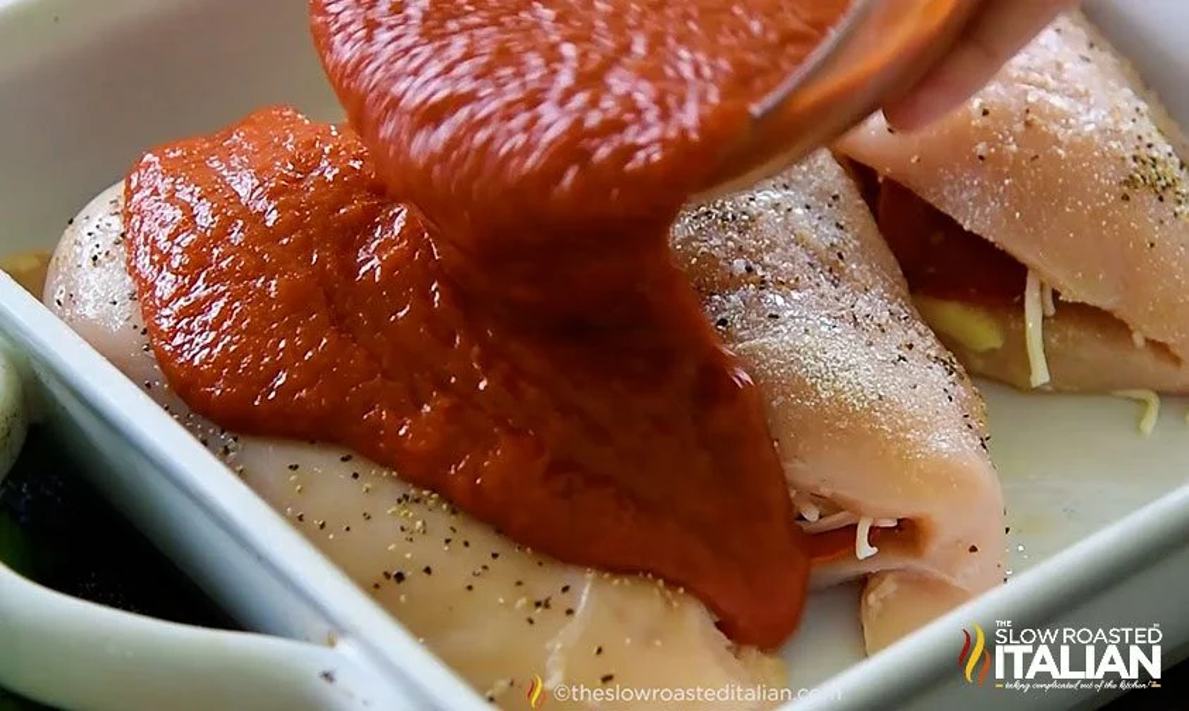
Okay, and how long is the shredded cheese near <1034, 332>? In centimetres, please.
2.5 centimeters.

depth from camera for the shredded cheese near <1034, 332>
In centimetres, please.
45.8 centimeters.

